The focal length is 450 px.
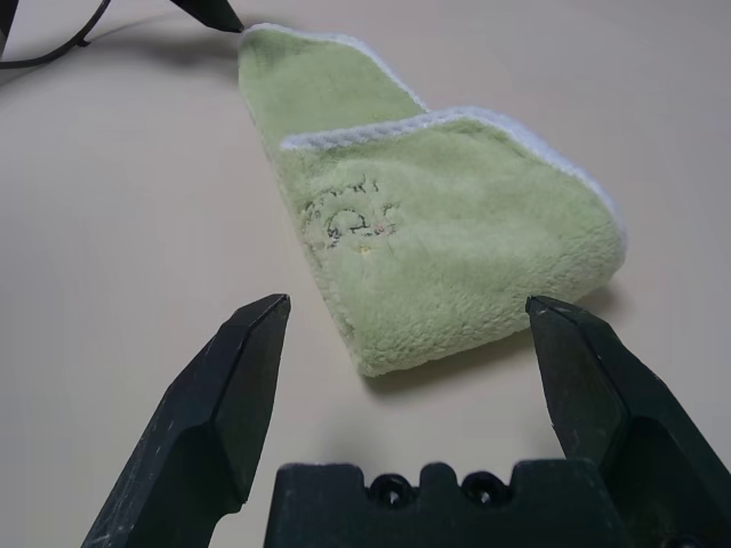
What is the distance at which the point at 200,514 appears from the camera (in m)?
0.079

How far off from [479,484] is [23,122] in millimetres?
358

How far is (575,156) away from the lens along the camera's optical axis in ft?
0.975

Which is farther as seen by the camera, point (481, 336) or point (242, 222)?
point (242, 222)

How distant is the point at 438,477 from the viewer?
0.213ft

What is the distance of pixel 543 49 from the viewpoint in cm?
42.9

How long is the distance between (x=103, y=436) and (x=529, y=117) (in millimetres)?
327

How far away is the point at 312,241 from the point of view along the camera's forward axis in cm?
16.9

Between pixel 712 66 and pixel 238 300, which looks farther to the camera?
pixel 712 66

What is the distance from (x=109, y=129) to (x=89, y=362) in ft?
0.609

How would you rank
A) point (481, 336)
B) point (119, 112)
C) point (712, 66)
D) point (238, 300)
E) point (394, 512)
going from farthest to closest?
1. point (712, 66)
2. point (119, 112)
3. point (238, 300)
4. point (481, 336)
5. point (394, 512)

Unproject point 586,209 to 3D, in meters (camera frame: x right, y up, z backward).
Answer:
(0.077, 0.023, -0.154)

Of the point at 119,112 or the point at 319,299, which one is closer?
the point at 319,299

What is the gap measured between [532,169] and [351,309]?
9.1 cm

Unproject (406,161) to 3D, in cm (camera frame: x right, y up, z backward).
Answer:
(1.9, 4.9, -19.3)

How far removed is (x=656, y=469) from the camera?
0.243 feet

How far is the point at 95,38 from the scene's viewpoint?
1.309ft

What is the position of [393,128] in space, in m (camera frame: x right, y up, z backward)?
(0.015, 0.066, -0.203)

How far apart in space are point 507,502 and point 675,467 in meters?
0.031

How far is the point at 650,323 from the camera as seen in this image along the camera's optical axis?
0.667 ft

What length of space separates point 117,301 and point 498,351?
0.165 metres

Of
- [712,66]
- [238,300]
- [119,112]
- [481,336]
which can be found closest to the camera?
[481,336]

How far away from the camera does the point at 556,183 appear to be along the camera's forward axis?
0.538ft
